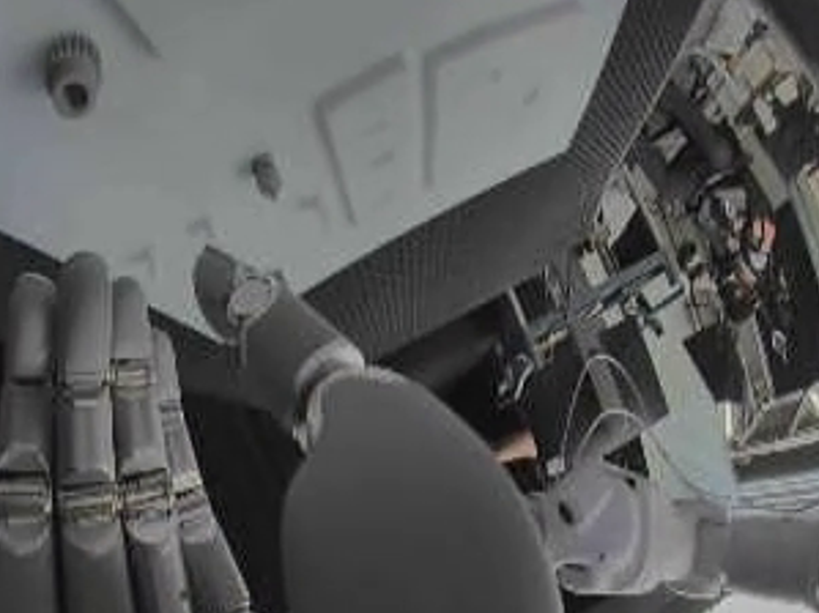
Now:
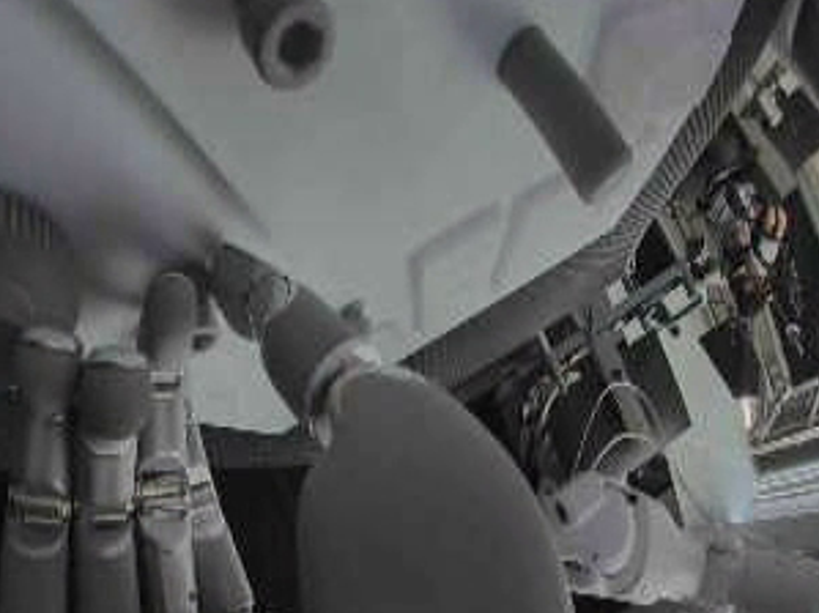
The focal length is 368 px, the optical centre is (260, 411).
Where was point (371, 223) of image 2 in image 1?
[249, 44]
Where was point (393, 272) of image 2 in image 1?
[298, 124]
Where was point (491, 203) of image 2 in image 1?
[394, 56]
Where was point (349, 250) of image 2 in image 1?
[238, 80]
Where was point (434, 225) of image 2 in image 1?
[331, 70]
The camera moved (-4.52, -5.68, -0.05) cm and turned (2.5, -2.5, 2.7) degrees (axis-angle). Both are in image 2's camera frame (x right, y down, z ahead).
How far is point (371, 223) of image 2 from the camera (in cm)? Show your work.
In image 1: (249, 44)
Lens distortion: too large to triangulate
Depth by eye ≈ 12.6 cm
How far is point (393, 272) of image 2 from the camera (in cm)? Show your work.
In image 1: (298, 124)
Lens distortion: too large to triangulate
Depth by eye ≈ 17.4 cm
